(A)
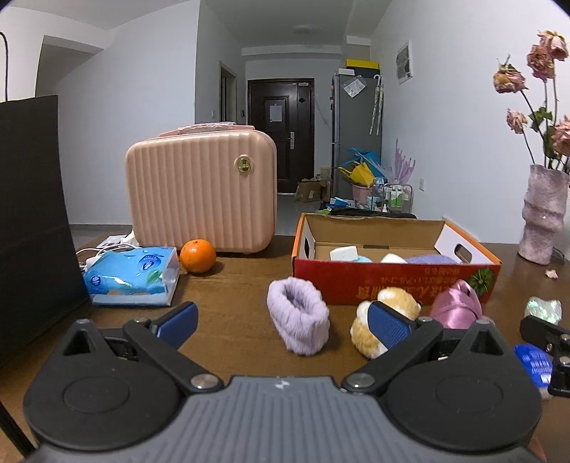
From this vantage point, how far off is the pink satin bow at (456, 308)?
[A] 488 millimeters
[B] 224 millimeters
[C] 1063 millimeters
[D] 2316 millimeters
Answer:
B
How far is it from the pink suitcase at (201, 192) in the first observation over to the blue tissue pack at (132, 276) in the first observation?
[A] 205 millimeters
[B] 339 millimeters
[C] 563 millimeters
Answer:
A
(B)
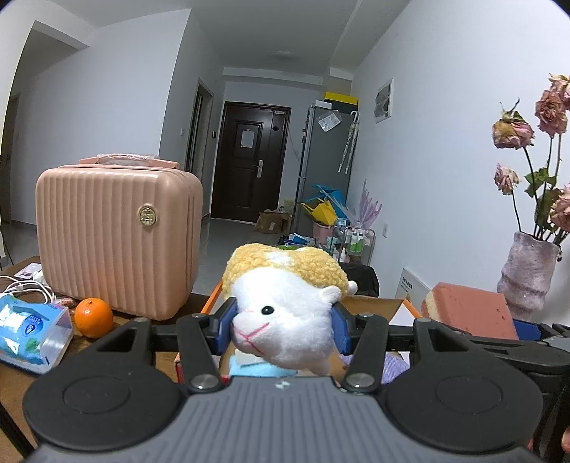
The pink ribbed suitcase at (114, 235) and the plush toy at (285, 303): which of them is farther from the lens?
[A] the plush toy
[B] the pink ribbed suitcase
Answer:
B
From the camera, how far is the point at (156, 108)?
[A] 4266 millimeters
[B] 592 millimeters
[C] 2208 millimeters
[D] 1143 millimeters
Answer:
C
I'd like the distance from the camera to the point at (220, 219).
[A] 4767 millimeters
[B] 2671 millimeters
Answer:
A
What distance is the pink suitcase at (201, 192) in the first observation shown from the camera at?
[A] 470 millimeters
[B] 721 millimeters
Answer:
A
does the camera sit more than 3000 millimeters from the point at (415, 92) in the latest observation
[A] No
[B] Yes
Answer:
A
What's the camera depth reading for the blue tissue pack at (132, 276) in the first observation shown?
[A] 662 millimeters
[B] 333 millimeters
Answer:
B
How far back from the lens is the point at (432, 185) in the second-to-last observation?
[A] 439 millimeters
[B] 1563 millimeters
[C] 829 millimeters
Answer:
B
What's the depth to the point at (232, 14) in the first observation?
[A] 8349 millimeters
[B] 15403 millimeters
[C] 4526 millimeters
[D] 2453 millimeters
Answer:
D
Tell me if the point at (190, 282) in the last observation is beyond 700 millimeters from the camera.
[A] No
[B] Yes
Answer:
A
